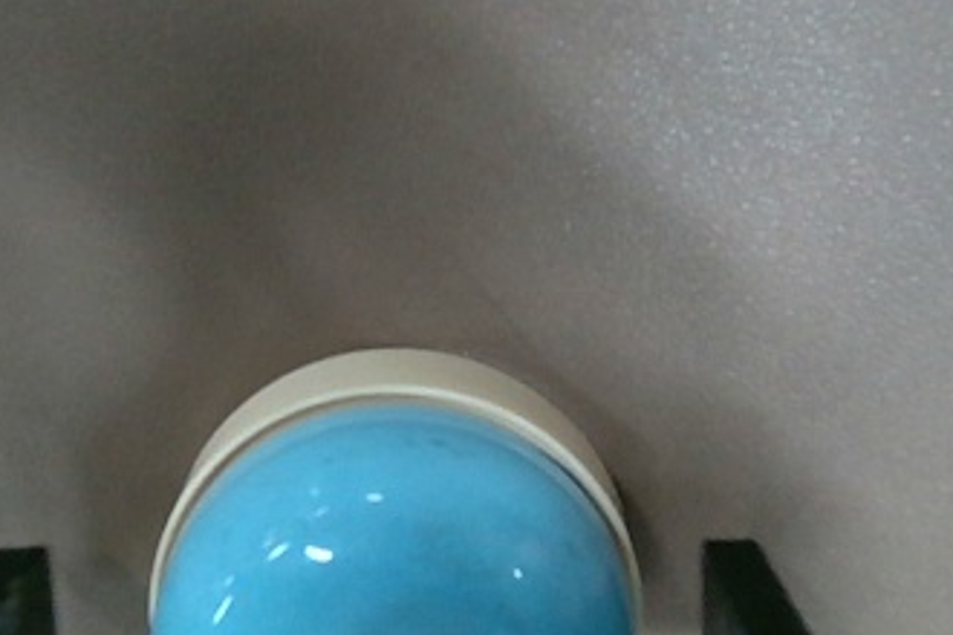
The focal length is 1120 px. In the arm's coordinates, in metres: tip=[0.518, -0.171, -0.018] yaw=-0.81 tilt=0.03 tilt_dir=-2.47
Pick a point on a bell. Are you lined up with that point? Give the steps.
Bell: pixel (397, 616)
Where the gripper would land: (377, 563)
Gap right in the picture ≈ 0.005 m
Gap up in the picture ≈ 0.020 m, after correcting for the viewing angle (in raw pixels, the point is below the landing spot)
Picture right, in the arm's axes = (cos(yaw), sin(yaw)) = (cos(-0.81), sin(-0.81)) = (0.689, -0.724)
Picture up, in the arm's axes = (-sin(yaw), cos(yaw)) = (0.724, 0.689)
Move = gap right * picture right + gap up * picture up = 0.005 * (0.689, -0.724) + 0.020 * (0.724, 0.689) = (0.018, 0.010) m
Target = tip + move = (0.518, -0.171) + (0.018, 0.010) = (0.536, -0.161) m
Distance to move = sqrt(0.018^2 + 0.010^2) = 0.021 m
Lined up (within 0.02 m)? 0.021 >= 0.02, so no
